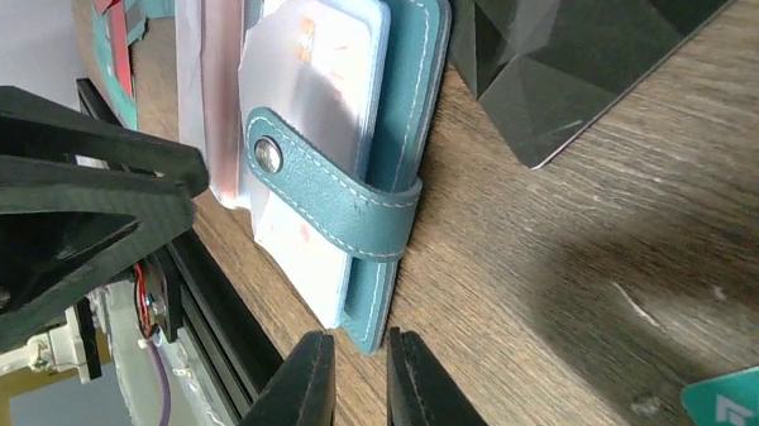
Scanning sideways across the image, starting from which edge, right or left, would the black card located at column 563, row 20 turn up later?

left

Rotate this picture by 180°. Which side is the black card located at column 563, row 20 on relative to the teal-green card located at column 721, row 403, left or right?

right

After mirroring the image left-to-right, would the red card located at column 117, row 14 sit to the left or right of the teal-green card located at column 721, row 403?

right

